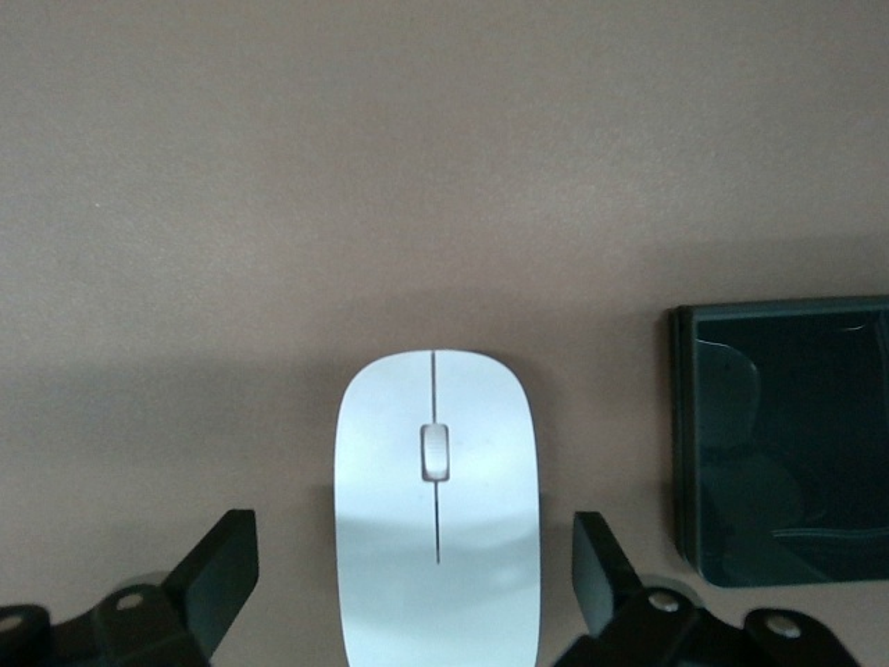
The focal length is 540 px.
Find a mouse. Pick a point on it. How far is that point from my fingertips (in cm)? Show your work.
Where the fingertips would meet: pixel (415, 543), depth ≈ 16.4 cm
Mouse: pixel (436, 489), depth ≈ 14.4 cm
Forward = object depth - fingertip depth = 14.4 - 16.4 = -2.0 cm
Right of the fingertips ≈ 0.7 cm
Down from the fingertips ≈ -2.2 cm
Total distance = √(forward² + right² + down²) = √((-2.0)² + 0.7² + (-2.2)²) = 3.1 cm
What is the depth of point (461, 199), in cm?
16.2
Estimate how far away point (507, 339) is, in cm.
16.5
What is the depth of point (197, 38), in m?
0.16
